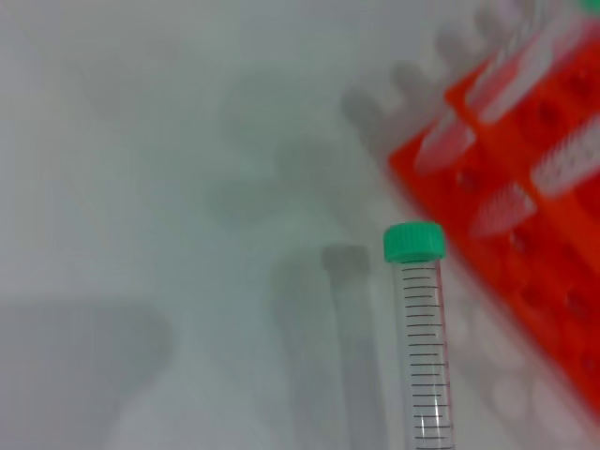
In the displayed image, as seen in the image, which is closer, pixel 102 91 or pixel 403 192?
pixel 102 91

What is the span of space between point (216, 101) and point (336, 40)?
74 millimetres

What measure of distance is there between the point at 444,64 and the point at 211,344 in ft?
0.619

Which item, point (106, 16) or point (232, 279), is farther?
point (106, 16)

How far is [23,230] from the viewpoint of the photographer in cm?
19.0

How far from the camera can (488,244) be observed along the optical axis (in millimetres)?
246

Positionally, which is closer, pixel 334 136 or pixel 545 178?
pixel 545 178

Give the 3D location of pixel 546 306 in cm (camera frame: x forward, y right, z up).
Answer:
(24.4, 10.7, -3.3)

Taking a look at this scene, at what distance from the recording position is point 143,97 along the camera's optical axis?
225mm

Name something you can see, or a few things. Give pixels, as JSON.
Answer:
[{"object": "tube", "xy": [419, 348]}]

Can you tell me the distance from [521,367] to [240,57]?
17.7cm

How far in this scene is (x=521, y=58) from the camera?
187mm

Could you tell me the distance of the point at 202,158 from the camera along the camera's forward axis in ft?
0.734

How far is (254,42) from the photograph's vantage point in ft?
0.838

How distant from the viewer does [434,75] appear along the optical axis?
28.7 cm

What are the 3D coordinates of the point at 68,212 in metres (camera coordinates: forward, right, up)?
(0.197, -0.077, 0.005)

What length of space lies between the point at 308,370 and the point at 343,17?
17.3cm

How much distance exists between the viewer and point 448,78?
29.0cm
